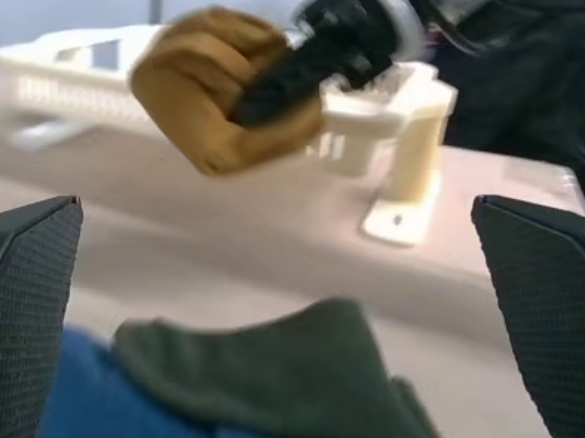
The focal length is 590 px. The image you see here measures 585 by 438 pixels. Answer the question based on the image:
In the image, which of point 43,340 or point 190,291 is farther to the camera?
point 190,291

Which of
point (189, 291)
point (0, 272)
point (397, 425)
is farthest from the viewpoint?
point (189, 291)

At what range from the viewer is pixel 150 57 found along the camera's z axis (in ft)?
1.00

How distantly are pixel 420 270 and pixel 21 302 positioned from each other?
14.57 inches

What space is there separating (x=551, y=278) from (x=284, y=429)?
18.9 centimetres

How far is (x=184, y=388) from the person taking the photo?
263 millimetres

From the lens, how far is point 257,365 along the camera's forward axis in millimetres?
273

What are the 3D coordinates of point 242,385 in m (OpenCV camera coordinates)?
(-0.022, 0.074, 0.266)

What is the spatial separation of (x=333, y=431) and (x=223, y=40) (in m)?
0.20

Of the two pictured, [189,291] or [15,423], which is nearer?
[15,423]

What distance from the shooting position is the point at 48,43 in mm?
630

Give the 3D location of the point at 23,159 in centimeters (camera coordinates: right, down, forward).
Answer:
(-24.1, -5.3, 49.7)

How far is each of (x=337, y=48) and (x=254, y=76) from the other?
1.83 inches

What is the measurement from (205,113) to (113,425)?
0.16 m

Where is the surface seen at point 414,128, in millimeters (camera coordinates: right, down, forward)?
(97, -73, 473)

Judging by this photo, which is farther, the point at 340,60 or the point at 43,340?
the point at 340,60

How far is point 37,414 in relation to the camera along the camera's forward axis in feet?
0.26

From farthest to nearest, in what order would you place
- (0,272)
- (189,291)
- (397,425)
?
(189,291) > (397,425) > (0,272)

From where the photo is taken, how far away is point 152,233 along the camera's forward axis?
1.405 feet

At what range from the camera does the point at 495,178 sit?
60.4 centimetres

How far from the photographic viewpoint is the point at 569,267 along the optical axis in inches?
3.09

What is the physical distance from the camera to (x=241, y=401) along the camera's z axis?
260 mm

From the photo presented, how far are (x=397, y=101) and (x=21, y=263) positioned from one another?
1.279 feet
